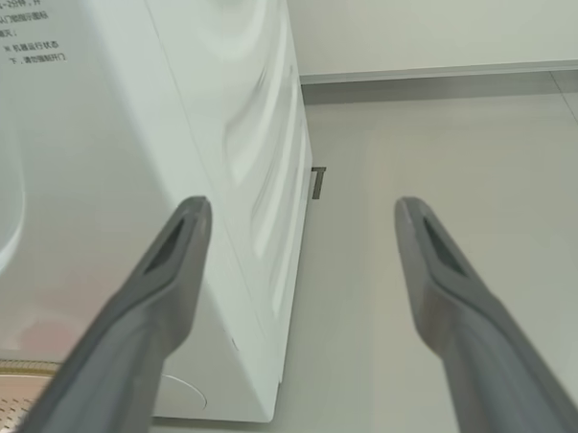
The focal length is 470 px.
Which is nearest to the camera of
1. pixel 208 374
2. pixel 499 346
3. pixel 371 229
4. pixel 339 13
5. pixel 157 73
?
pixel 499 346

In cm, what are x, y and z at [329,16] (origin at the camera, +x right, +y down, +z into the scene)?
(7.1, -37.0, 85.0)

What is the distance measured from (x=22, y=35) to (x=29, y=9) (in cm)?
1.5

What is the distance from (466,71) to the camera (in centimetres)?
89.2

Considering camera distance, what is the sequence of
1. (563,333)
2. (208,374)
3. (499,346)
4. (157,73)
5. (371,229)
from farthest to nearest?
(371,229)
(563,333)
(208,374)
(157,73)
(499,346)

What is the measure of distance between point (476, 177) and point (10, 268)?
69.4 centimetres

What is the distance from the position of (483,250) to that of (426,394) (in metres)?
0.244

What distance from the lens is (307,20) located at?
0.859 m

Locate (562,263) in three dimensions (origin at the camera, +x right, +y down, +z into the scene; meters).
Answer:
(0.369, 0.063, 0.638)

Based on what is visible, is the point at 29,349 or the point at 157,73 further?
the point at 29,349

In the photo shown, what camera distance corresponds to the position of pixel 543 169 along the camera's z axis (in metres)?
0.783

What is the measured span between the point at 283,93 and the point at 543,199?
439mm

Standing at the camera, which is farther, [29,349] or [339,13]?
[339,13]

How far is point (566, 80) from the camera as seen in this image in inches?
37.99

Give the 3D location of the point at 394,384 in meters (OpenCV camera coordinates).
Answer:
(0.120, 0.194, 0.549)

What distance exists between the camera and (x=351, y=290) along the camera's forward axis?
0.659 metres

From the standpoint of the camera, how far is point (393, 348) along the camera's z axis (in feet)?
1.913

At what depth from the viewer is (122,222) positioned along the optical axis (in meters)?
0.301

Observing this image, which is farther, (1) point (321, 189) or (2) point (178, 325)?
(1) point (321, 189)

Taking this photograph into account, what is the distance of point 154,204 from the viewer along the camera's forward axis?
0.288m

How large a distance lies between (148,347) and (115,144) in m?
0.207

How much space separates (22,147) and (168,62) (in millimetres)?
98

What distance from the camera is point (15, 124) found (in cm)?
25.4
